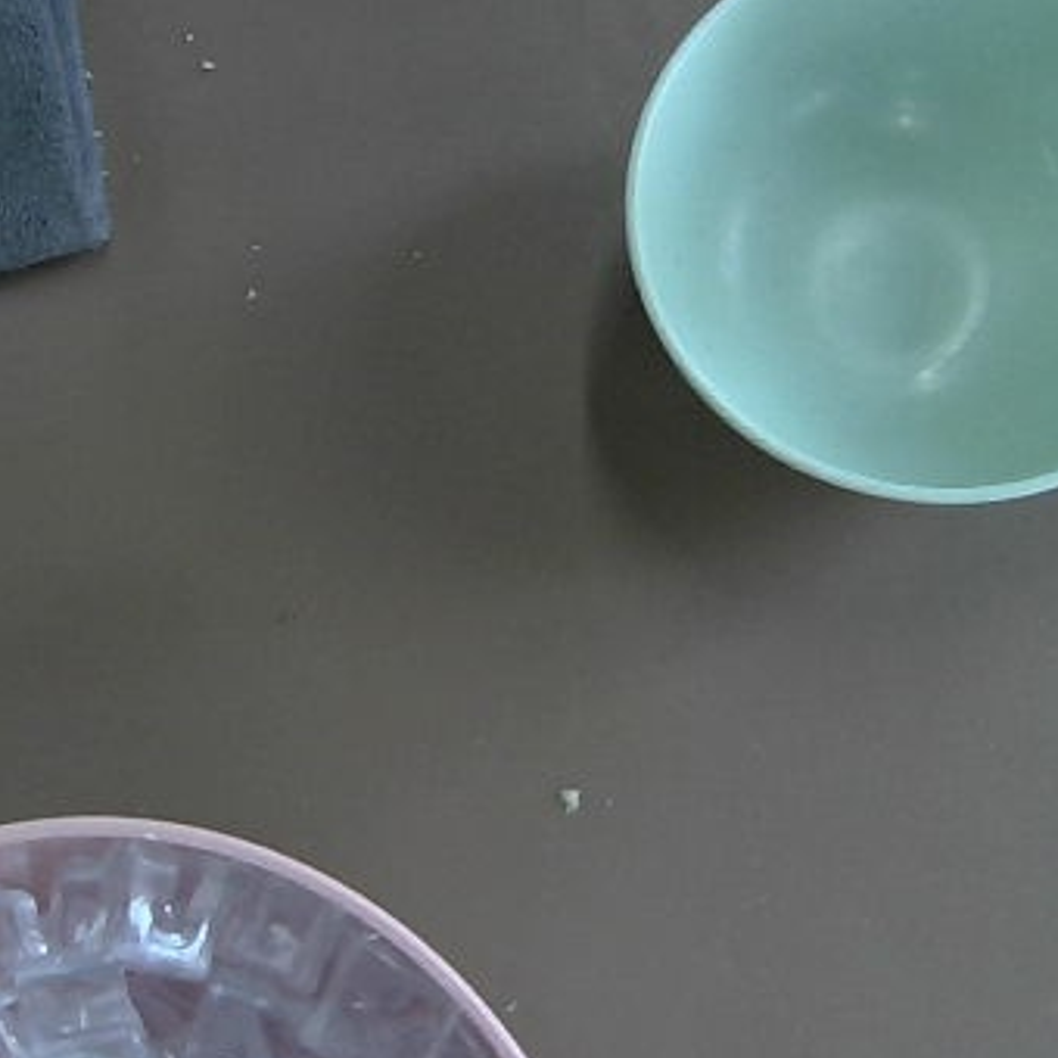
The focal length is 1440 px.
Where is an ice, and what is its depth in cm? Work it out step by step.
Position in the image: (381, 1022)
Endpoints: (327, 984), (441, 1048)
Size in pixels = √((441 - 327)² + (1048 - 984)²) = 131 px
Real size ≈ 2.6 cm
Depth = focal length · real size / size in pixels = 1440 · 2.6 / 131 = 28.6 cm
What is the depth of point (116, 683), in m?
0.377
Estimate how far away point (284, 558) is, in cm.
37.7
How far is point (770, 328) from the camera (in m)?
0.362
